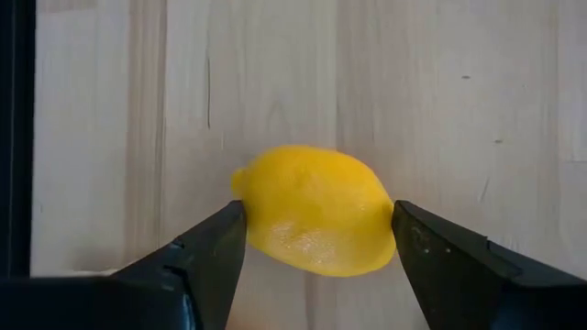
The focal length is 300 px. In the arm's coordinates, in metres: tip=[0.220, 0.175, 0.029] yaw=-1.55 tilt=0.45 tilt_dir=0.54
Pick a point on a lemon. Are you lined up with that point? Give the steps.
Lemon: at (316, 202)
Spot straight below the gripper: (322, 214)
Gap right in the image ≈ -0.002 m
Gap up in the image ≈ 0.005 m
Image right, in the arm's axes = (cos(yaw), sin(yaw)) = (cos(-1.55), sin(-1.55)) = (0.021, -1.000)
Image up, in the arm's axes = (-sin(yaw), cos(yaw)) = (1.000, 0.021)
Move = gap right · image right + gap up · image up = -0.002 · (0.021, -1.000) + 0.005 · (1.000, 0.021) = (0.005, 0.002) m
Target = tip + move = (0.220, 0.175) + (0.005, 0.002) = (0.225, 0.177) m
Distance to move = √(0.005² + 0.002²) = 0.005 m
Lined up (within 0.02 m)? 0.005 < 0.02, so yes
